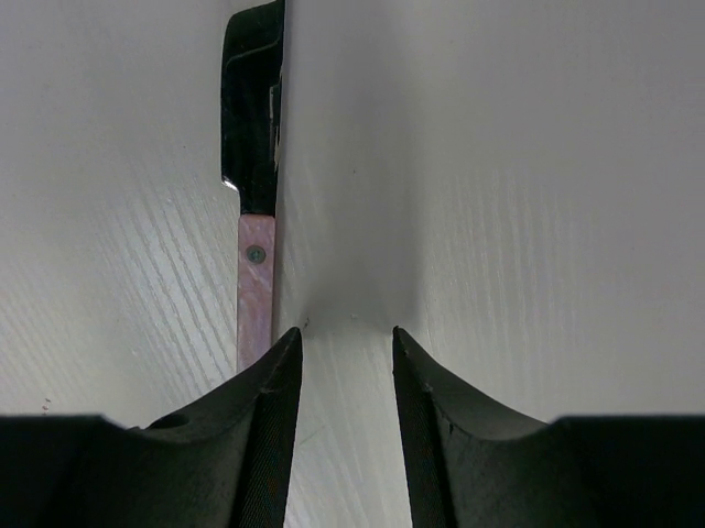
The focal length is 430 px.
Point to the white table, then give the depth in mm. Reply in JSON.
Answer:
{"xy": [530, 165], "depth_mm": 139}

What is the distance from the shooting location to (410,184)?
0.140 m

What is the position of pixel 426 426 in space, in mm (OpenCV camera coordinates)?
(15, 32, 86)

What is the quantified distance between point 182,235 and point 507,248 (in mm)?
110

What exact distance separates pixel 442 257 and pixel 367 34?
2.92 inches

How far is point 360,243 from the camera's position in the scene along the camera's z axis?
14.6cm

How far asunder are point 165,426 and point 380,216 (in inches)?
3.71

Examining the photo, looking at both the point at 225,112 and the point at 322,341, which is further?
the point at 322,341

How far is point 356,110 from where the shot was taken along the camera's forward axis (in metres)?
0.131

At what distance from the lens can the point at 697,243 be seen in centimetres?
15.2

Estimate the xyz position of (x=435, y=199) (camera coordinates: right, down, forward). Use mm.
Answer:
(28, -22, 142)

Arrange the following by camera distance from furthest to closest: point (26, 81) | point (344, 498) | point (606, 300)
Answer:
point (344, 498) > point (606, 300) > point (26, 81)

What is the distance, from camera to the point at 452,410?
76 mm

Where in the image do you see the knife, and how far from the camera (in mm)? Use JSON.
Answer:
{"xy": [256, 259], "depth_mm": 143}

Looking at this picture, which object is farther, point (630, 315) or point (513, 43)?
point (630, 315)

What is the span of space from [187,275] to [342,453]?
0.315 feet

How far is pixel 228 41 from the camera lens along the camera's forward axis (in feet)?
0.397

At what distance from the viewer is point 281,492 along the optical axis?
0.344ft

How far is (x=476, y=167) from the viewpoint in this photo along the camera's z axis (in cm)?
13.9
